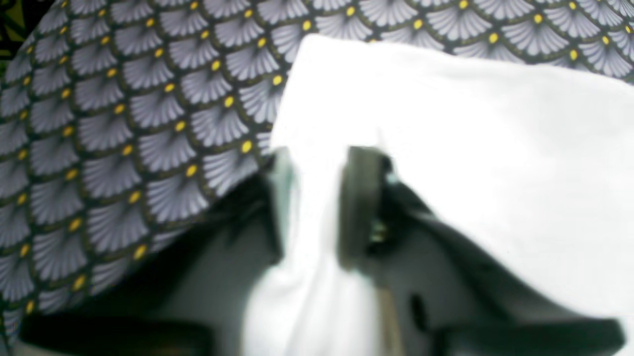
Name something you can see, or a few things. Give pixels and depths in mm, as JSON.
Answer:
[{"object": "T-shirt", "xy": [446, 148], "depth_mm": 122}]

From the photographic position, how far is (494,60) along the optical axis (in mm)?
136

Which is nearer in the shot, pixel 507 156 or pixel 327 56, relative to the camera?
pixel 507 156

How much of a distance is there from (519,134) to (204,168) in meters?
0.148

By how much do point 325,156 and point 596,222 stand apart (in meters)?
0.112

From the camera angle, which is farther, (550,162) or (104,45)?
(104,45)

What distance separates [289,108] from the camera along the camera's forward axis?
0.452 feet

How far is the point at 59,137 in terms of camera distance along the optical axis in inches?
5.83

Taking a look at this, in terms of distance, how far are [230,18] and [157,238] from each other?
0.445 ft

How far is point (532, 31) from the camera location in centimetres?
14.0

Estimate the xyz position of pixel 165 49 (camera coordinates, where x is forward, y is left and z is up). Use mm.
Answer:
(162, 95, 80)

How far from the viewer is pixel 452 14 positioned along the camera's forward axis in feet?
0.490

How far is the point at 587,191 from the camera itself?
110 millimetres

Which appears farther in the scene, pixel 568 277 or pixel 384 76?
pixel 384 76

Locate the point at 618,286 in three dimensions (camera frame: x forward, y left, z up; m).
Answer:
(0.097, -0.110, -0.039)

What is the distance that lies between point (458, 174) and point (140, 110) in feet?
0.550

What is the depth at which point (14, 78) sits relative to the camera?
16.8cm

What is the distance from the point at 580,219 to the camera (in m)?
0.106
